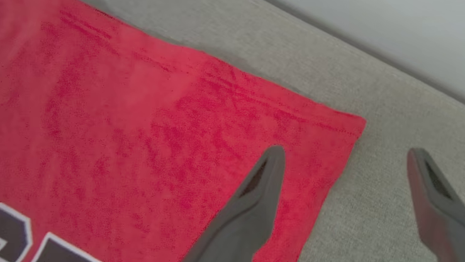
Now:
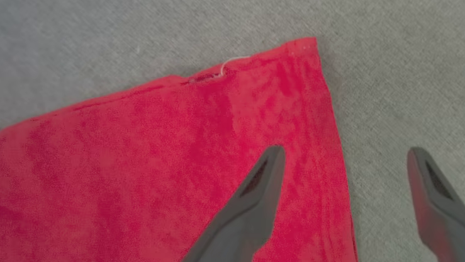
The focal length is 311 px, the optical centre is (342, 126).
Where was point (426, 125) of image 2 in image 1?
hidden
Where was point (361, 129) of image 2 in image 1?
hidden
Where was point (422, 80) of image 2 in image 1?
hidden
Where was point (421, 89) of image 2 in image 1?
hidden
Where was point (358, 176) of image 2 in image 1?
out of view
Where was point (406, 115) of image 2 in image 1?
hidden
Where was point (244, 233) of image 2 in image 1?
on the gripper
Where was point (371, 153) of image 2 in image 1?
out of view
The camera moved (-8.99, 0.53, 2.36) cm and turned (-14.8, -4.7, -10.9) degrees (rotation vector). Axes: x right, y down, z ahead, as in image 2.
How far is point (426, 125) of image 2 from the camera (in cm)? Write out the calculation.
Match in image 1: hidden, so can't triangulate
Estimated depth ~ 18.7 cm
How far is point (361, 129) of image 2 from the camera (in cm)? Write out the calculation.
Match in image 1: hidden, so can't triangulate
Estimated depth ~ 18.7 cm
